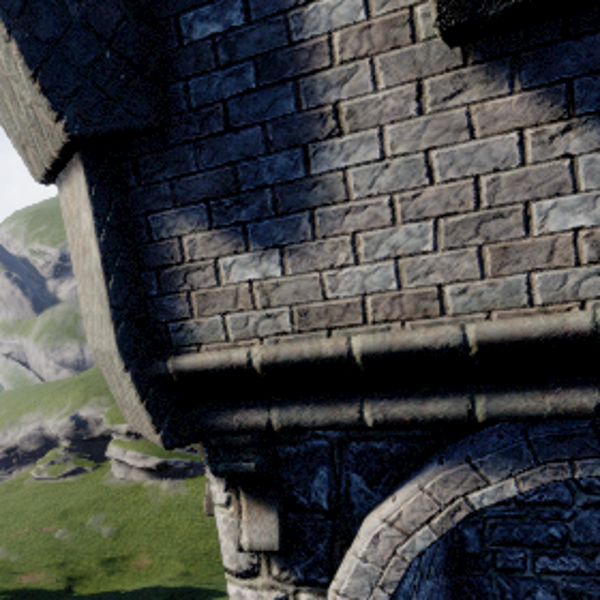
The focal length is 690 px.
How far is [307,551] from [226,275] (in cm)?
190

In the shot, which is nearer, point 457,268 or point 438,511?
point 457,268

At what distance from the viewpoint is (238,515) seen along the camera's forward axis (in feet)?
14.0

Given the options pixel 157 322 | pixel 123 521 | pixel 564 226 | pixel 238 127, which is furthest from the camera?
pixel 123 521

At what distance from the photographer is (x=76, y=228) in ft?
13.7

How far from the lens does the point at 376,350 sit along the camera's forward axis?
349 centimetres

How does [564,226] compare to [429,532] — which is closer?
[564,226]

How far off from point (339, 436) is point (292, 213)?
4.60ft

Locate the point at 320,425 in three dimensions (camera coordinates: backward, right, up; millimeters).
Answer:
(-3756, 97, -696)

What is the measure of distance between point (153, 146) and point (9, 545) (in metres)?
49.0

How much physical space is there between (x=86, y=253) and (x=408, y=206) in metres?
1.84

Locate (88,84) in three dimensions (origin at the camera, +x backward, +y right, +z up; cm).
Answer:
(-353, -108, 106)

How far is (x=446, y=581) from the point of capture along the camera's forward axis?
7775 mm

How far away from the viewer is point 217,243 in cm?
374

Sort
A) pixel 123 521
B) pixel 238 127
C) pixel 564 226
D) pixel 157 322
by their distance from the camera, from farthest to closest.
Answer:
pixel 123 521 > pixel 157 322 > pixel 238 127 > pixel 564 226

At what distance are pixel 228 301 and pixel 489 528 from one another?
5.60 metres

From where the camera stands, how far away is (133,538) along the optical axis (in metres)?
46.4

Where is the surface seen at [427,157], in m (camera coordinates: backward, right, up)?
(-3.40, 0.54, 0.61)

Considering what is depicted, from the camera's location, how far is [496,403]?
11.4 ft

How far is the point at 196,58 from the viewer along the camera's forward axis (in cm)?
366

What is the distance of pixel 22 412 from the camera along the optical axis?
221 feet

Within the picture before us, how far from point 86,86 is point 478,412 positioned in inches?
99.6

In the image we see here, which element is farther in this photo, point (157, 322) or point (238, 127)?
point (157, 322)
